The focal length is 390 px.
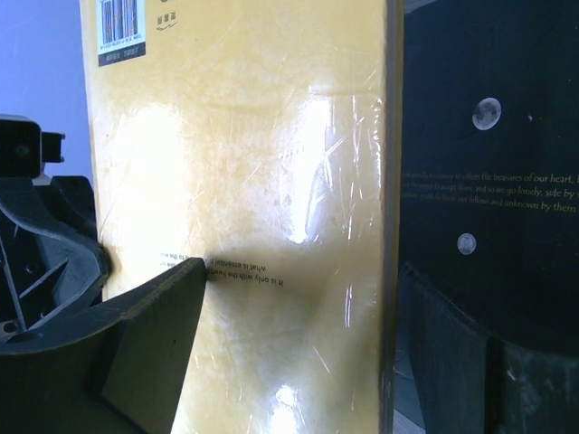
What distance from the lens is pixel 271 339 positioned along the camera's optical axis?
0.132 m

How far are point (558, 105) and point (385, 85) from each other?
8.6 centimetres

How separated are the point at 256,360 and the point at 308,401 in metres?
0.023

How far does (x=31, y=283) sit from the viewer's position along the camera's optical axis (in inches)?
8.81

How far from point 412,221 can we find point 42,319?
203mm

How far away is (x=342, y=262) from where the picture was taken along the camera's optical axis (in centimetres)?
11.4

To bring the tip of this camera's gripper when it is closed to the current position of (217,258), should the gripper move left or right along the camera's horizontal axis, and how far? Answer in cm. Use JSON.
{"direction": "left", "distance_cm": 3.0}

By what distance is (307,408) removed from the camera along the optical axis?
12.6cm

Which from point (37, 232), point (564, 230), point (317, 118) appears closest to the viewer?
point (317, 118)

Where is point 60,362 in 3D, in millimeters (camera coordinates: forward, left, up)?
(65, 37, -24)

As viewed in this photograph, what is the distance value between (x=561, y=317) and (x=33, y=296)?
0.253 meters

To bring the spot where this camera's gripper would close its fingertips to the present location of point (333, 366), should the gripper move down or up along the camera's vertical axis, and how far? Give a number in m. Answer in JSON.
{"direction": "down", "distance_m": 0.026}

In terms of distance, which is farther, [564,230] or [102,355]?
[564,230]

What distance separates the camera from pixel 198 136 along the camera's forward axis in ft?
0.475

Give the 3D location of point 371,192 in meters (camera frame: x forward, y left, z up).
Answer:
(0.107, -0.023, 0.007)

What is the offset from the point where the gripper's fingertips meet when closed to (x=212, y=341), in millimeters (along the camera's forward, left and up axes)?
(2, 34, -28)

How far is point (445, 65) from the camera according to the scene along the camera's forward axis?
0.191m

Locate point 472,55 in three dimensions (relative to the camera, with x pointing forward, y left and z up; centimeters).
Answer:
(17.8, -8.5, 7.5)

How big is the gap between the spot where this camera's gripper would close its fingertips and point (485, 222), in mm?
84

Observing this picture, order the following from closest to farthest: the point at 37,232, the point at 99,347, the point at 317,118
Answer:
1. the point at 99,347
2. the point at 317,118
3. the point at 37,232

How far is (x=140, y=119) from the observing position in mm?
164

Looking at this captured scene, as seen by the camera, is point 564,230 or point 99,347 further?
point 564,230

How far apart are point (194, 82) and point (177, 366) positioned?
9.8 cm

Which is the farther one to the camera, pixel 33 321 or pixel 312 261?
pixel 33 321

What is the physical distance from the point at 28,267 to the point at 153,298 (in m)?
0.165

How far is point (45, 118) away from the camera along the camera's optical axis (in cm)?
56.6

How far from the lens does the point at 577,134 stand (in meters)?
0.136
